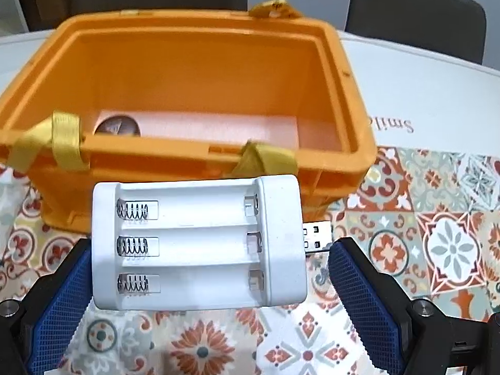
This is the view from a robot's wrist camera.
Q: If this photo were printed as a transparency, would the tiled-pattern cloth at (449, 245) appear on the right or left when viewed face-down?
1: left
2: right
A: 1
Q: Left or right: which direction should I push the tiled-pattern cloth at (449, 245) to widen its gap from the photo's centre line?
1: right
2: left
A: 1
